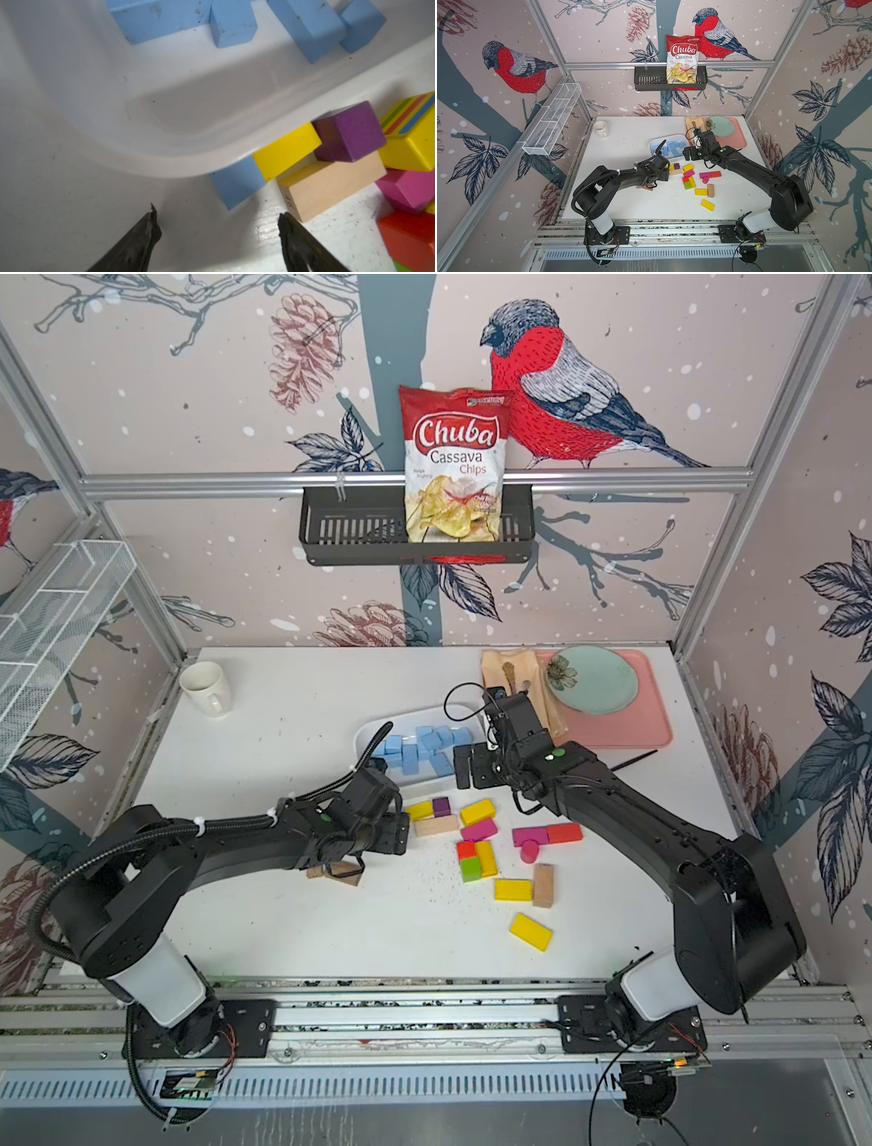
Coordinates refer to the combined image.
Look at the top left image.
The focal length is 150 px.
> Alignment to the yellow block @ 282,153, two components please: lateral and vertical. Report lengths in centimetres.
4.6 centimeters right, 2.9 centimeters up
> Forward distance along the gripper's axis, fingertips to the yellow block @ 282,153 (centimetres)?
2.6 centimeters
